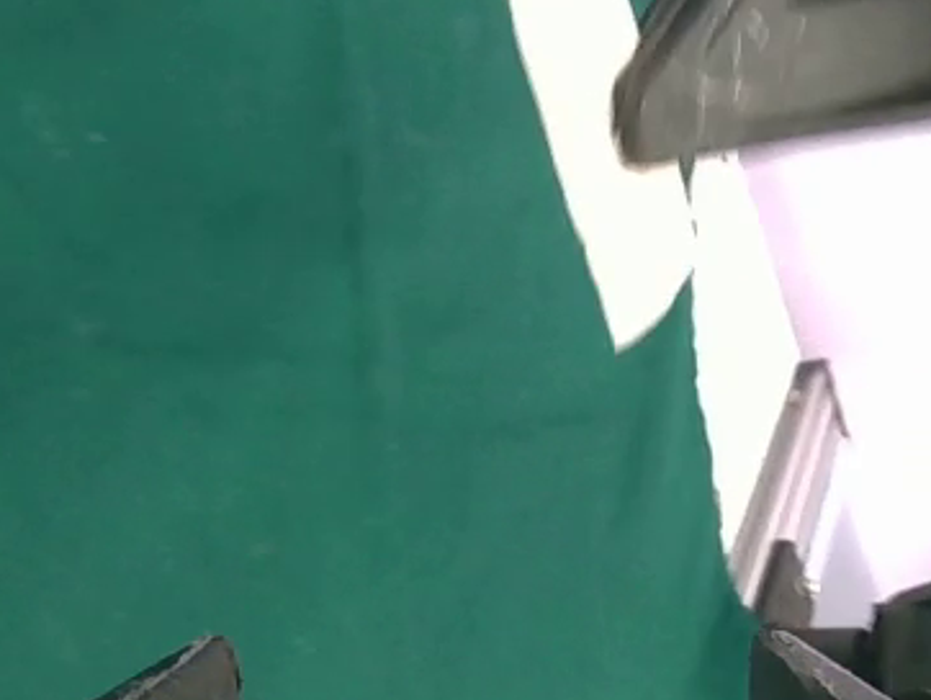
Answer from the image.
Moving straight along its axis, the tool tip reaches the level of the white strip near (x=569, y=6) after 7.0cm.
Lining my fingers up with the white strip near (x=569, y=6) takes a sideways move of 1.2cm to the right.
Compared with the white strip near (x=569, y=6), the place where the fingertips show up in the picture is lower.
